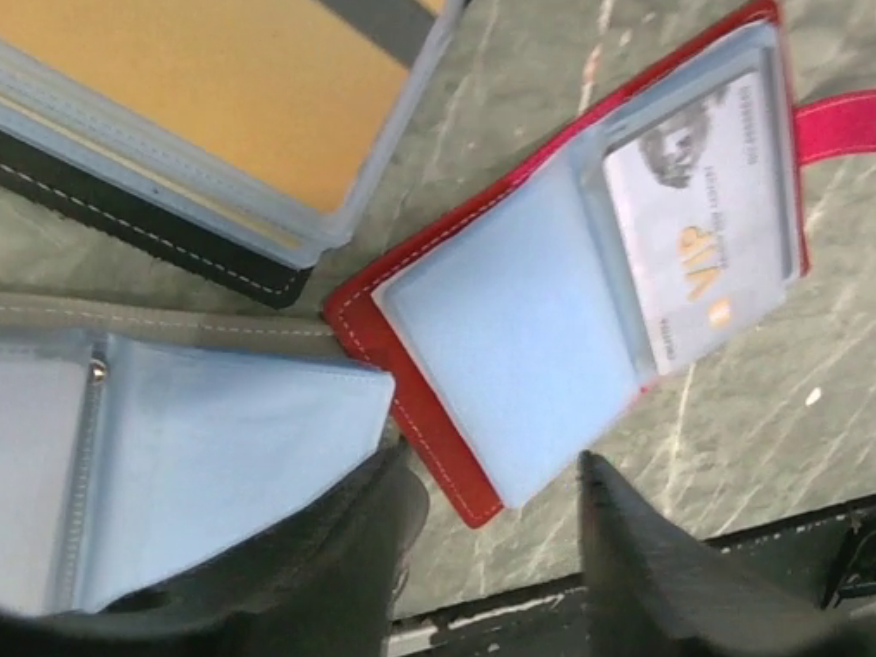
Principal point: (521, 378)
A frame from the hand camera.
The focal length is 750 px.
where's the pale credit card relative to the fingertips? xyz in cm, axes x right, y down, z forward (5.6, -7.7, 6.9)
